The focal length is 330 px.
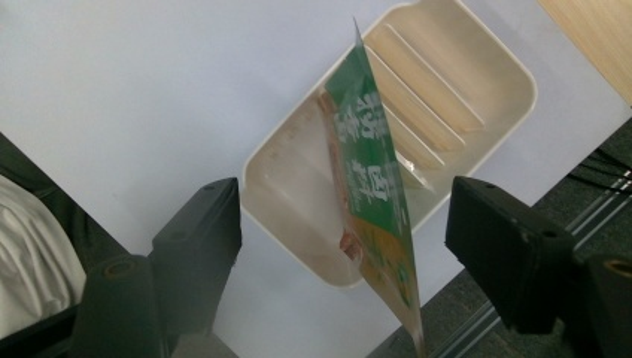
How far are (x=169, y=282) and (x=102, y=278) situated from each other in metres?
0.012

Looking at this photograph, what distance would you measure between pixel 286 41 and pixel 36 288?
438 mm

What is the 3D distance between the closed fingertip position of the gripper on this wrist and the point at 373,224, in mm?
100

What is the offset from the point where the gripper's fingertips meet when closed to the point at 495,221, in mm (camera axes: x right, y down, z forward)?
(36, 4, -33)

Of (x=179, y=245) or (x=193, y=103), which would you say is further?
(x=193, y=103)

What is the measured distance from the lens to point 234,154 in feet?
1.139

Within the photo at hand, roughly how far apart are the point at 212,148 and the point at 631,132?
133.7cm

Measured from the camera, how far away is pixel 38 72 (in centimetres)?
34.1

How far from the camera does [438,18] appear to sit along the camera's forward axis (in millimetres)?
277

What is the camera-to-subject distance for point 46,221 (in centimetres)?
45.3

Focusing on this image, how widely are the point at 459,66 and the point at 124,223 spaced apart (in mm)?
389

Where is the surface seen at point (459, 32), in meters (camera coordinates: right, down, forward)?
(0.122, -0.124, 0.271)

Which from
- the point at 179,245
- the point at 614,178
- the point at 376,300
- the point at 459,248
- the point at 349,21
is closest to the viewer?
the point at 179,245

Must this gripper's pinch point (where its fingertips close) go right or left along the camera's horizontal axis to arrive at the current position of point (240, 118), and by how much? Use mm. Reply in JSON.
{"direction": "left", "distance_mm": 88}

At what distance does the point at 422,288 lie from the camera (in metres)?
0.363

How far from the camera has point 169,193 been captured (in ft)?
1.161

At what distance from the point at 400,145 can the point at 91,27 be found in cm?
34.3

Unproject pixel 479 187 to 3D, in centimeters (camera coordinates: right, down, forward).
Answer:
(4.6, 0.2, 9.1)

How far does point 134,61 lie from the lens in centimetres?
33.7

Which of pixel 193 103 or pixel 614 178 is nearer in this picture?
pixel 193 103

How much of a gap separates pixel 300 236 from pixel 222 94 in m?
0.169

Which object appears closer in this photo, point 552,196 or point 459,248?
point 459,248

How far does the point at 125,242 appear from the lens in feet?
1.187

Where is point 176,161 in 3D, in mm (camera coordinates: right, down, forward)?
(-150, -18, 349)

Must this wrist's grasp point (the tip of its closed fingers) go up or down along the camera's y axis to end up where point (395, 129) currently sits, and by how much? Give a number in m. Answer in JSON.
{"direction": "up", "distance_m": 0.057}

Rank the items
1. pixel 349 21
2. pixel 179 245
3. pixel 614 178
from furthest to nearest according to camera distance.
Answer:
1. pixel 614 178
2. pixel 349 21
3. pixel 179 245

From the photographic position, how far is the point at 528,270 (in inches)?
2.73
